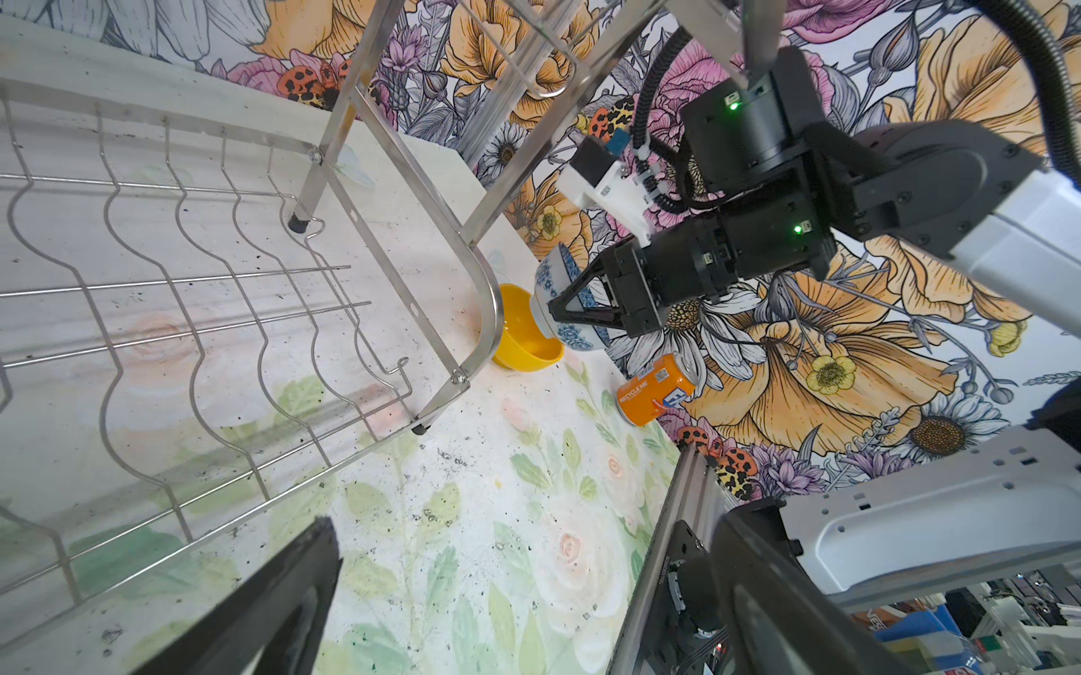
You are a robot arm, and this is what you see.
What size is the orange can along its longest edge?
A. 0.063 m
B. 0.110 m
B.

Between the yellow bowl and the dish rack near (215, 352), which is at greater depth?
A. the yellow bowl
B. the dish rack
A.

